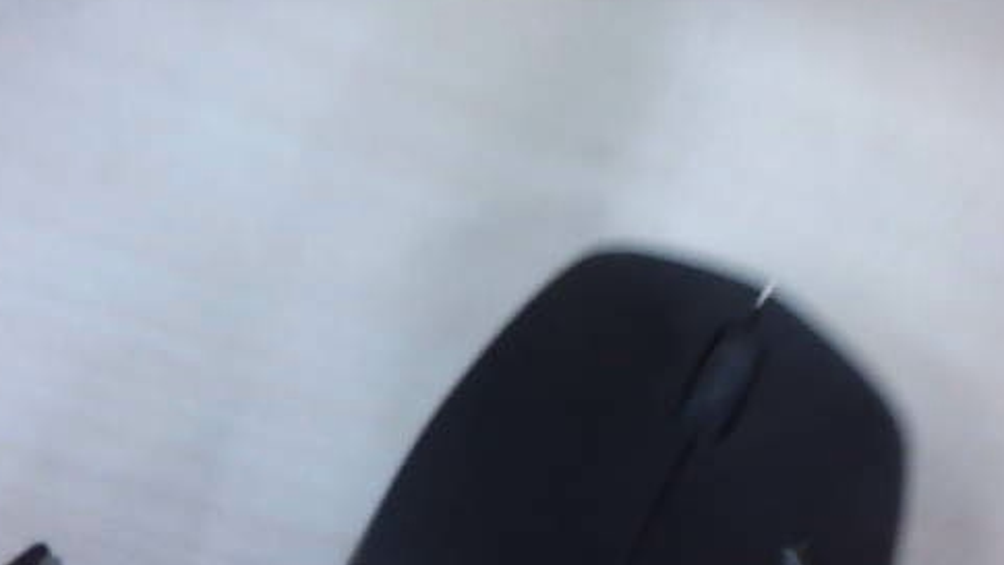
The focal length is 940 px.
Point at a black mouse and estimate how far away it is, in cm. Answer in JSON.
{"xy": [593, 514], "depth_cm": 11.6}
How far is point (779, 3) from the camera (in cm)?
19.9
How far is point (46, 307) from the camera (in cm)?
15.7
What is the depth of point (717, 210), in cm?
17.2
